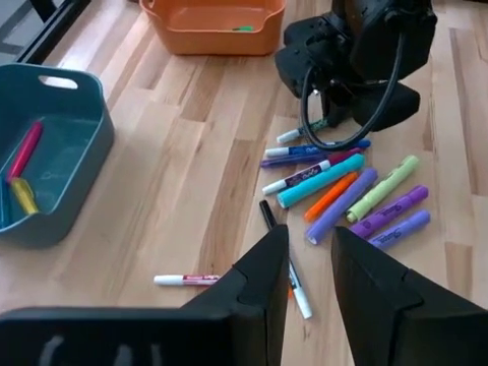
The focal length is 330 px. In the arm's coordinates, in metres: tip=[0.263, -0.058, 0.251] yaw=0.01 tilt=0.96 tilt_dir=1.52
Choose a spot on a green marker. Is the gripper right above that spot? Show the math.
Green marker: at (400, 173)
Where the gripper would land: (277, 353)
Error right in the image ≈ 0.146 m
Error up in the image ≈ 0.195 m
Image right, in the arm's axes = (cos(yaw), sin(yaw)) = (cos(0.01), sin(0.01)) = (1.000, 0.010)
Image up, in the arm's axes = (-sin(yaw), cos(yaw)) = (-0.010, 1.000)
Move = error right × image right + error up × image up = 0.146 × (1.000, 0.010) + 0.195 × (-0.010, 1.000) = (0.144, 0.196) m
Target = tip + move = (0.263, -0.058) + (0.144, 0.196) = (0.407, 0.138) m
Distance to move = √(0.144² + 0.196²) = 0.243 m
Lined up (within 0.02 m)? 0.243 ≥ 0.02, so no
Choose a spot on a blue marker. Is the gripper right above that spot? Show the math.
Blue marker: at (280, 150)
Where the gripper would land: (277, 353)
Error right in the image ≈ 0.000 m
Error up in the image ≈ 0.231 m
Image right, in the arm's axes = (cos(yaw), sin(yaw)) = (cos(0.01), sin(0.01)) = (1.000, 0.010)
Image up, in the arm's axes = (-sin(yaw), cos(yaw)) = (-0.010, 1.000)
Move = error right × image right + error up × image up = 0.000 × (1.000, 0.010) + 0.231 × (-0.010, 1.000) = (-0.002, 0.231) m
Target = tip + move = (0.263, -0.058) + (-0.002, 0.231) = (0.261, 0.173) m
Distance to move = √((-0.002)² + 0.231²) = 0.231 m
Lined up (within 0.02 m)? 0.231 ≥ 0.02, so no
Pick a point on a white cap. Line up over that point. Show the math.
White cap: at (278, 186)
Where the gripper would land: (277, 353)
Error right in the image ≈ -0.002 m
Error up in the image ≈ 0.180 m
Image right, in the arm's axes = (cos(yaw), sin(yaw)) = (cos(0.01), sin(0.01)) = (1.000, 0.010)
Image up, in the arm's axes = (-sin(yaw), cos(yaw)) = (-0.010, 1.000)
Move = error right × image right + error up × image up = -0.002 × (1.000, 0.010) + 0.180 × (-0.010, 1.000) = (-0.004, 0.180) m
Target = tip + move = (0.263, -0.058) + (-0.004, 0.180) = (0.259, 0.122) m
Distance to move = √((-0.004)² + 0.180²) = 0.180 m
Lined up to begin with (within 0.02 m)? 0.180 ≥ 0.02, so no
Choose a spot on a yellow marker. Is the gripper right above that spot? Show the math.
Yellow marker: at (20, 186)
Where the gripper would land: (277, 353)
Error right in the image ≈ -0.299 m
Error up in the image ≈ 0.169 m
Image right, in the arm's axes = (cos(yaw), sin(yaw)) = (cos(0.01), sin(0.01)) = (1.000, 0.010)
Image up, in the arm's axes = (-sin(yaw), cos(yaw)) = (-0.010, 1.000)
Move = error right × image right + error up × image up = -0.299 × (1.000, 0.010) + 0.169 × (-0.010, 1.000) = (-0.301, 0.166) m
Target = tip + move = (0.263, -0.058) + (-0.301, 0.166) = (-0.038, 0.108) m
Distance to move = √((-0.301)² + 0.166²) = 0.344 m
Lined up (within 0.02 m)? 0.344 ≥ 0.02, so no
